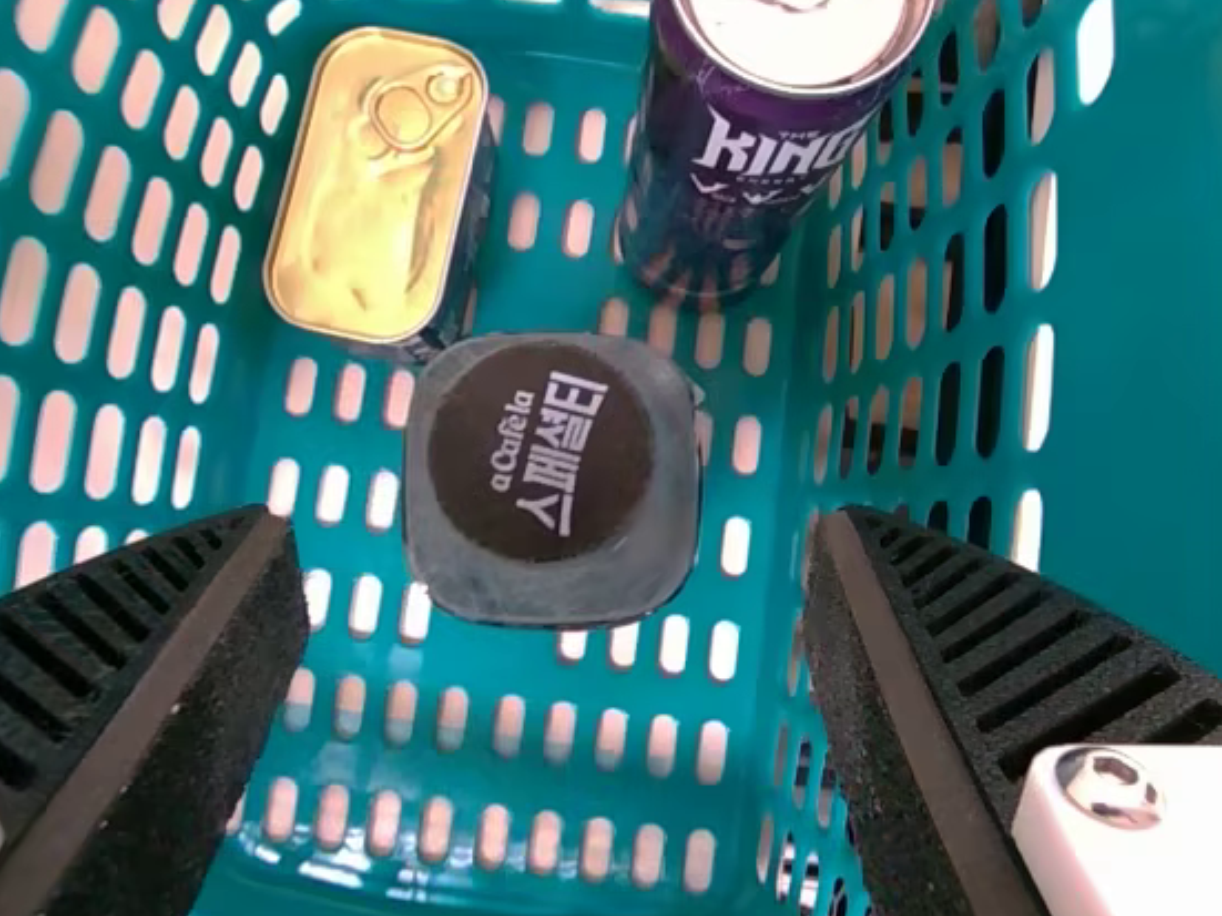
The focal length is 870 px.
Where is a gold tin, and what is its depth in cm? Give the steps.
Pixel: (373, 189)
Endpoints: (352, 340), (423, 35)
Size in the image = √((423 - 352)² + (340 - 35)²) = 313 px
Actual size ≈ 10.1 cm
Distance from the camera = focal length × actual size / size in the image = 870 × 10.1 / 313 = 28.1 cm
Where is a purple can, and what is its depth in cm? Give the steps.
Pixel: (759, 134)
Endpoints: (644, 92), (867, 125)
Size in the image = √((867 - 644)² + (125 - 92)²) = 225 px
Actual size ≈ 4.9 cm
Distance from the camera = focal length × actual size / size in the image = 870 × 4.9 / 225 = 18.9 cm
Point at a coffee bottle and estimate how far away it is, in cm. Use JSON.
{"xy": [551, 480], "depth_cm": 15.1}
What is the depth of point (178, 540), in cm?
10.8
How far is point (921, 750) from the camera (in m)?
0.08
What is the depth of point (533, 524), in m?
0.15
